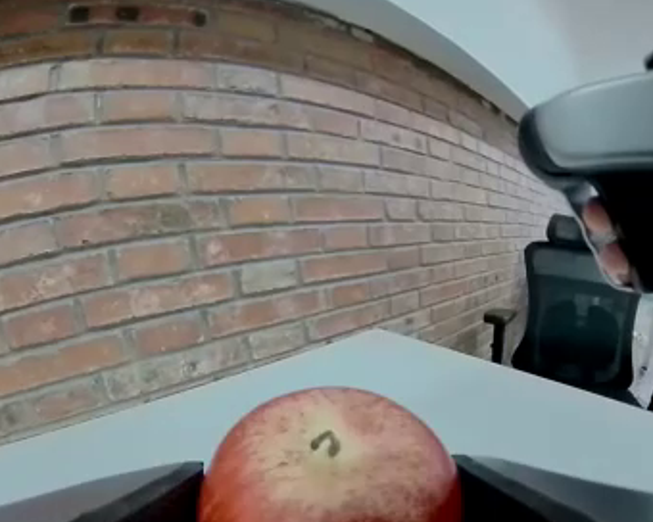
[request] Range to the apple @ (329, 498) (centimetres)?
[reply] 4.5 cm.
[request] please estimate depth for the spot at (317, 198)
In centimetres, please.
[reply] 54.4 cm.
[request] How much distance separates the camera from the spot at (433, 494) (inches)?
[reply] 1.9 in.
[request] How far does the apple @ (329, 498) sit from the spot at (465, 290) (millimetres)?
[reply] 950 mm.
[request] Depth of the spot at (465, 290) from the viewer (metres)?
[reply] 0.882 m.
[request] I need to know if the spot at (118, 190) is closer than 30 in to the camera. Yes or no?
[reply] Yes.
